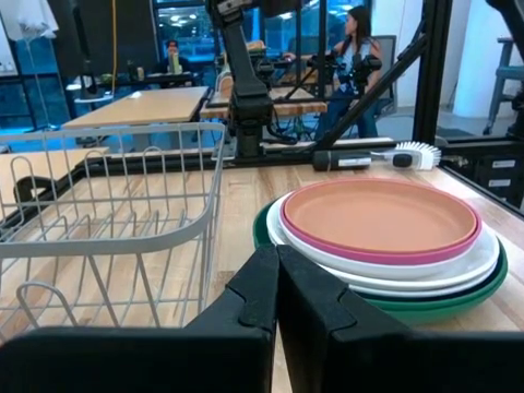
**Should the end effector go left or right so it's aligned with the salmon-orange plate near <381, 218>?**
The answer is right.

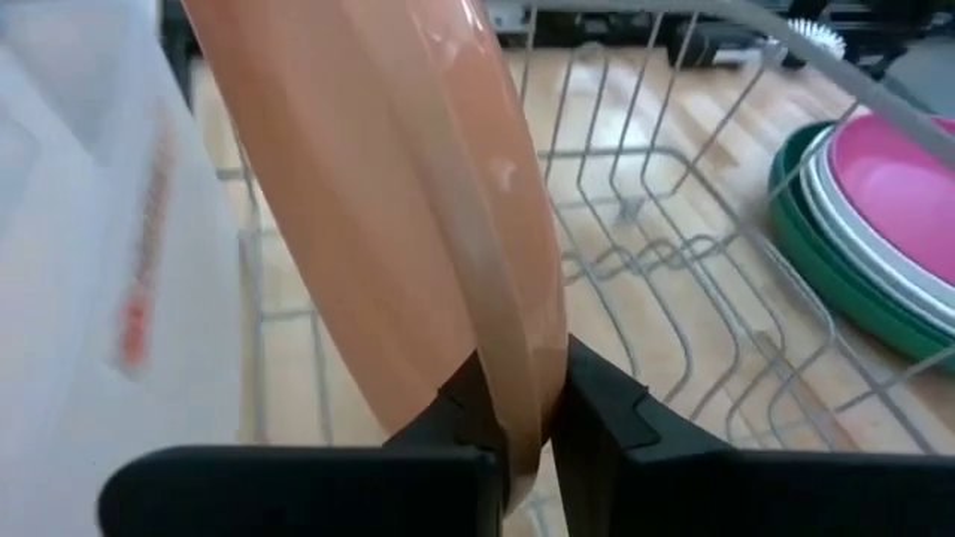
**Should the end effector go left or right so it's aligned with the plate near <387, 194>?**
The answer is left.

